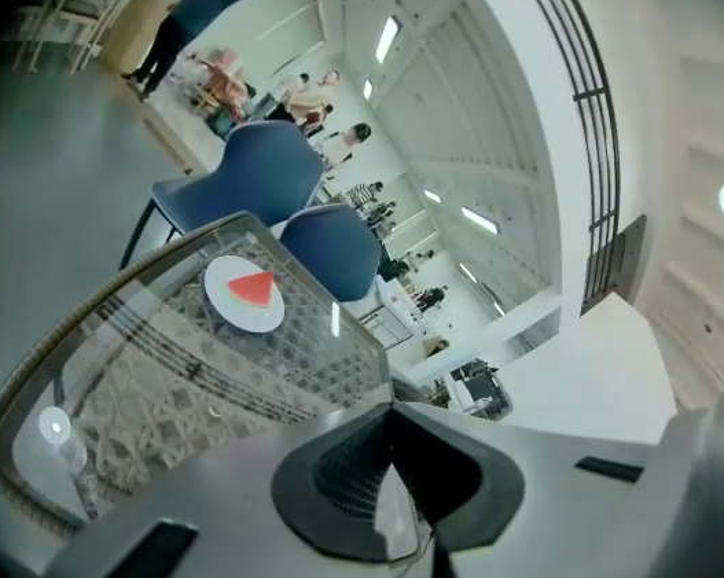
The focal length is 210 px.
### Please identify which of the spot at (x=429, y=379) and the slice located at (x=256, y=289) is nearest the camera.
The slice located at (x=256, y=289).

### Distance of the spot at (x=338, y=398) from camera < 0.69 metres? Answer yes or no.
Yes.

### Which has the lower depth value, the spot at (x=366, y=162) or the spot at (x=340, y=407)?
The spot at (x=340, y=407).

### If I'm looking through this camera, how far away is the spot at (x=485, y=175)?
2.48 metres.

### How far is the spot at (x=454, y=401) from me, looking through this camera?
1.27 metres.

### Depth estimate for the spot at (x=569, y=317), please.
2.19 metres.

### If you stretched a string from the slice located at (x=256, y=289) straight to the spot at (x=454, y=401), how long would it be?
1.48 metres.

